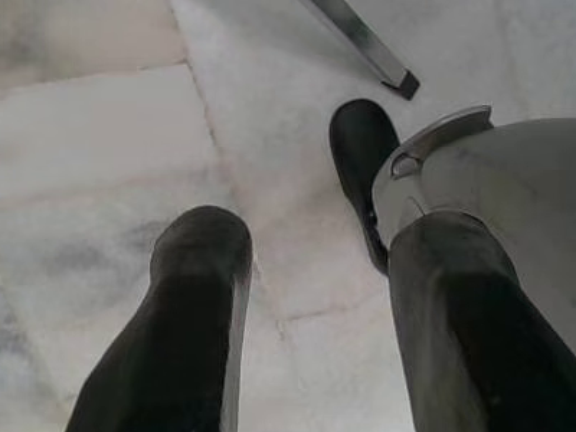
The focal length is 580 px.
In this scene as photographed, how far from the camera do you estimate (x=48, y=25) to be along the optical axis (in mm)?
551

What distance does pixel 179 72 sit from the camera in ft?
1.836

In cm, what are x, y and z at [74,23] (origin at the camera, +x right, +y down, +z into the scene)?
(-20.5, -18.5, 55.1)

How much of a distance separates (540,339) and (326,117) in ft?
1.678

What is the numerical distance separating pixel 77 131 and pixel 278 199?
0.211 m

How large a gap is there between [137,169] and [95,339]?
0.612 ft

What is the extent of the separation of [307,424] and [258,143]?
0.303 m

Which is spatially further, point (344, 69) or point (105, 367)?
point (344, 69)

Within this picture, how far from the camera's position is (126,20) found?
0.551 meters

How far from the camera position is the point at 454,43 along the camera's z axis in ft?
1.832

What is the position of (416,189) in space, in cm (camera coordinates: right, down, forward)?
(6.4, -1.3, 29.0)

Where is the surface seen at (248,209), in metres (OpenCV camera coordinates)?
(-0.039, -0.006, 0.583)

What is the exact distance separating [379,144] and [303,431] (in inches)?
12.42

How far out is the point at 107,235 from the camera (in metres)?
0.587

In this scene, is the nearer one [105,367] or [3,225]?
[105,367]

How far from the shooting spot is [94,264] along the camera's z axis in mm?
592

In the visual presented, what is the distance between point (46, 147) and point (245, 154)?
199 mm

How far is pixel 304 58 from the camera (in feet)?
1.827

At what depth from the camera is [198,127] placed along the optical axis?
56.9 centimetres

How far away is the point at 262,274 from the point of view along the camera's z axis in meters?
0.594

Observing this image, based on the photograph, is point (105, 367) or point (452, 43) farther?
point (452, 43)
